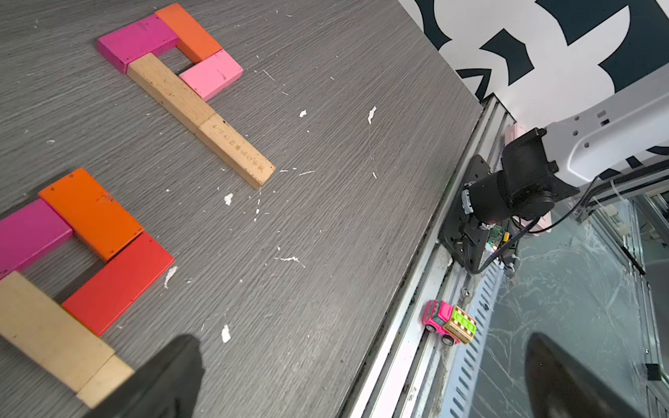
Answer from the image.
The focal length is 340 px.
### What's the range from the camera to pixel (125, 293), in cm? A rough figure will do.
Somewhere near 24 centimetres.

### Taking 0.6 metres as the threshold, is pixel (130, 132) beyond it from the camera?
no

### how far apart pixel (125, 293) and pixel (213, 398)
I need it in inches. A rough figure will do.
I'd say 4 inches.

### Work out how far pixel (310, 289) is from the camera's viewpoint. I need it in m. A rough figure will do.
I'd estimate 0.33 metres.

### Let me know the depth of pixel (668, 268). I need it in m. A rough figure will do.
About 0.86 metres.

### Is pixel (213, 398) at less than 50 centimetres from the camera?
yes

